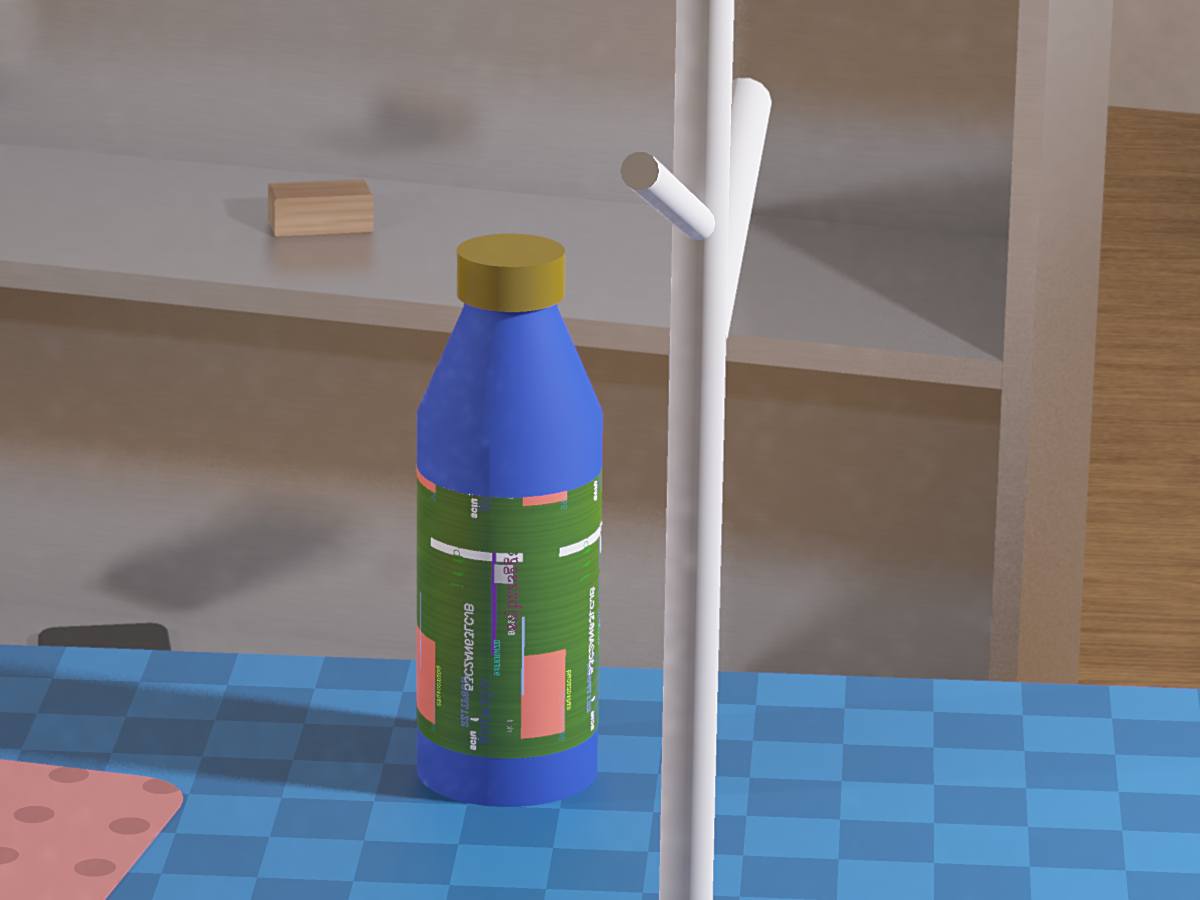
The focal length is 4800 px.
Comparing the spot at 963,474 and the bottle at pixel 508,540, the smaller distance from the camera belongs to the bottle at pixel 508,540.
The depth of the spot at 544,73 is 2.44m.
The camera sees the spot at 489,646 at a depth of 1.34m.
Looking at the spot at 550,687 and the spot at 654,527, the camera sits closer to the spot at 550,687.
